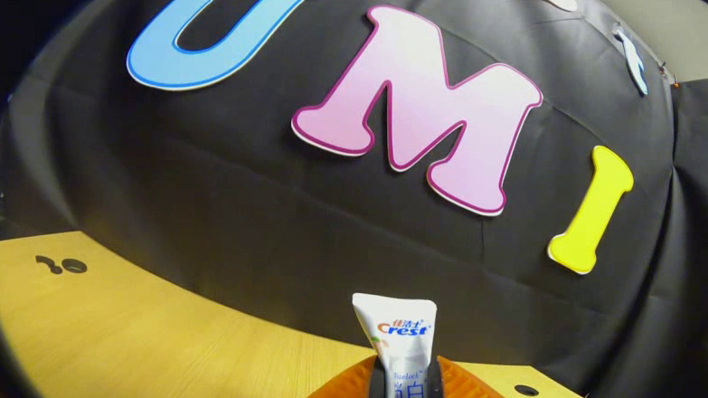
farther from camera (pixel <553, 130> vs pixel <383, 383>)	pixel <553, 130>
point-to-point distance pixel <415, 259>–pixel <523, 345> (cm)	35
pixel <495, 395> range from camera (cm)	8
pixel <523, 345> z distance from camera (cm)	46
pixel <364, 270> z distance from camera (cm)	42
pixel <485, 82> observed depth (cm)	42
